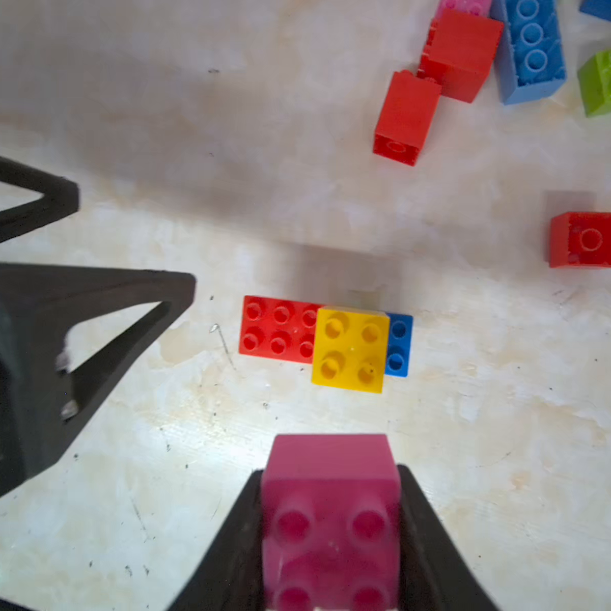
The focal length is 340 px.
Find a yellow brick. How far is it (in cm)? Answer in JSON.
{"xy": [352, 332], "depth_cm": 16.7}
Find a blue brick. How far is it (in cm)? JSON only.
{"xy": [400, 321], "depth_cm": 18.8}
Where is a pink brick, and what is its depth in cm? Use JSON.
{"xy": [332, 489], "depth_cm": 7.7}
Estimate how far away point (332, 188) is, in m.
0.250
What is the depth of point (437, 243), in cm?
24.3
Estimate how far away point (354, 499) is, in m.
0.077
